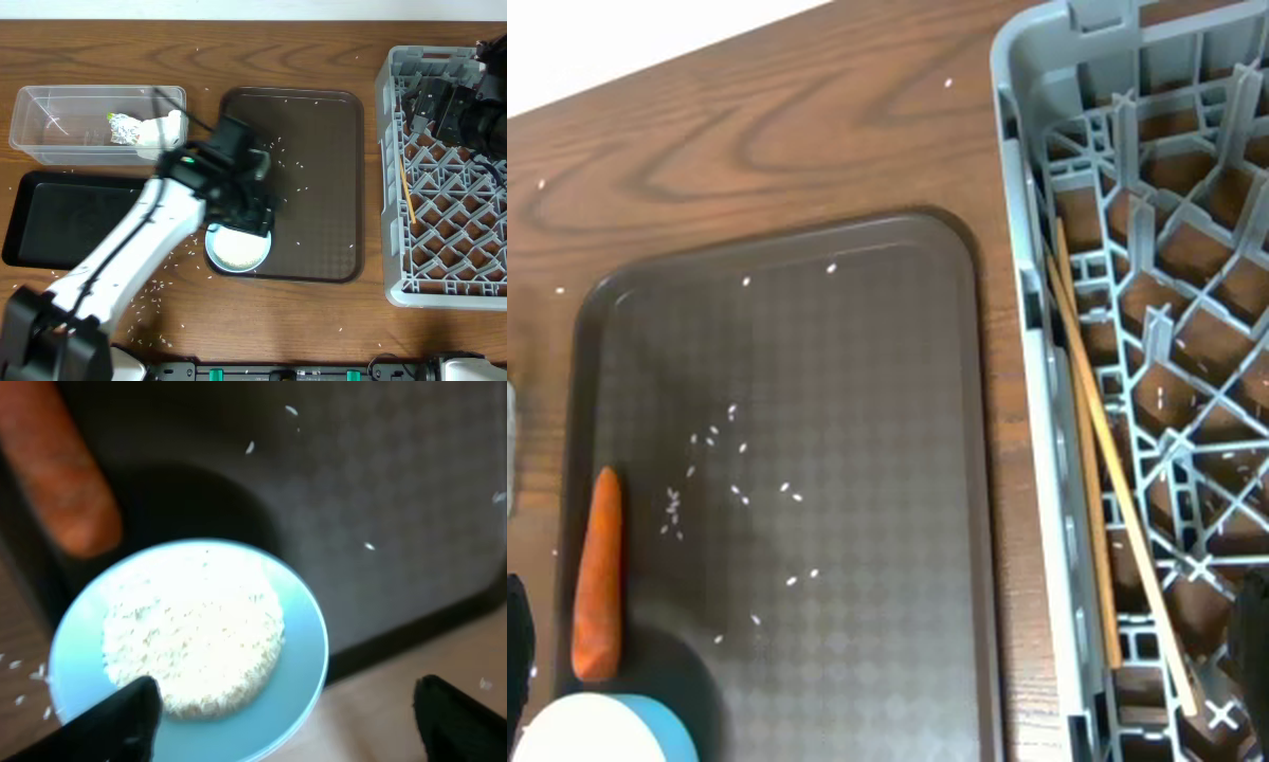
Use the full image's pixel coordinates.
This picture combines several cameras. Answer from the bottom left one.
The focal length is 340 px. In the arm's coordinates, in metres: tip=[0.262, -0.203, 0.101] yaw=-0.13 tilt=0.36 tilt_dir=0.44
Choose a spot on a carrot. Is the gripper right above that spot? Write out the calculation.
Carrot: at (53, 467)
Spot straight below the gripper: (234, 594)
Error right in the picture ≈ -0.072 m
Error up in the picture ≈ 0.061 m
Picture right, in the arm's axes = (cos(yaw), sin(yaw)) = (cos(-0.13), sin(-0.13)) = (0.992, -0.130)
Picture up, in the arm's axes = (-sin(yaw), cos(yaw)) = (0.130, 0.992)
Move = error right * picture right + error up * picture up = -0.072 * (0.992, -0.130) + 0.061 * (0.130, 0.992) = (-0.063, 0.070) m
Goal = tip + move = (0.262, -0.203) + (-0.063, 0.070) = (0.199, -0.133) m
Length of the move = sqrt((-0.063)^2 + 0.070^2) = 0.094 m
Lined up (within 0.02 m)? 0.094 >= 0.02, so no
